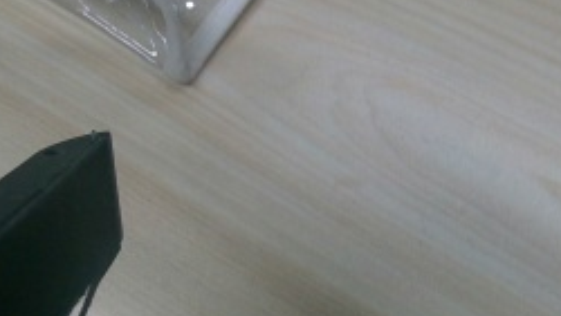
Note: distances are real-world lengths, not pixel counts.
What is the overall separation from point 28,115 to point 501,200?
0.175 metres

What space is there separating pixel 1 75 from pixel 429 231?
0.170 m

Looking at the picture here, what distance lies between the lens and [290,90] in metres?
0.186

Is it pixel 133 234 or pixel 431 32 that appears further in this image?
pixel 431 32

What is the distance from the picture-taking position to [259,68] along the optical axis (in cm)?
18.9

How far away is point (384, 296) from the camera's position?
16.1 cm

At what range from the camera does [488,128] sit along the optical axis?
0.179 m

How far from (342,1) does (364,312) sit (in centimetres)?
12.2

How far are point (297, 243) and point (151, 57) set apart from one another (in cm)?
9.1

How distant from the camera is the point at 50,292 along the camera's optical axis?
0.235ft

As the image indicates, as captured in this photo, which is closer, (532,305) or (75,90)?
(532,305)

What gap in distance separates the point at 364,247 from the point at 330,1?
102mm

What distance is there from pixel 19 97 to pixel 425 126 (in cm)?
15.3

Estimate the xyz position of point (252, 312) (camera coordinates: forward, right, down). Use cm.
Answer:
(16.0, -0.9, 4.9)

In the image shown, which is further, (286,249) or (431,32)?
(431,32)

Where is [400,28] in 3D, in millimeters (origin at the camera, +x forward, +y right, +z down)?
(194, 49, -54)

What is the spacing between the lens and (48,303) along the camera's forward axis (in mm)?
71

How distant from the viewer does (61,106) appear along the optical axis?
0.185 metres

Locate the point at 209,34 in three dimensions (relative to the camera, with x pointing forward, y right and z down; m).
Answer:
(0.191, -0.028, -0.049)

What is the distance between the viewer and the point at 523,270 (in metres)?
0.163

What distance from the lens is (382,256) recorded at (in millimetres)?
165
